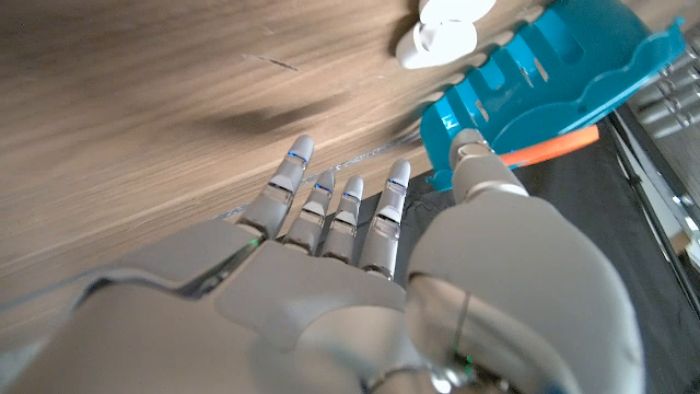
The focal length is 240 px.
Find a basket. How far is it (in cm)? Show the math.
Pixel: (558, 77)
Edges: (510, 41), (578, 128)
Apparent span = √((578 - 510)² + (128 - 41)²) = 110 px
Actual span ≈ 10.1 cm
Depth = focal length × actual span / apparent span = 240 × 10.1 / 110 = 22.0 cm
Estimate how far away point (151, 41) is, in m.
0.11
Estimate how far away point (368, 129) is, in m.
0.29
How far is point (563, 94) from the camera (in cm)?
20.4
